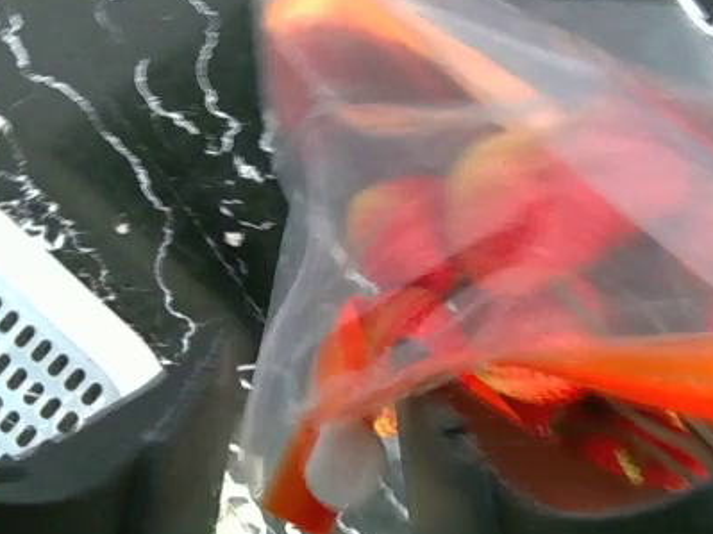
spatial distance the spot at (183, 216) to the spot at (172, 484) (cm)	22.7
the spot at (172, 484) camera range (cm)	8.4
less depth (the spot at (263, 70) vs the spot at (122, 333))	spot at (122, 333)
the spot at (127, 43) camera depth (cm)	30.1
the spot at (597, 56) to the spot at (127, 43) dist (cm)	20.6
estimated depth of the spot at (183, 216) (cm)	29.9
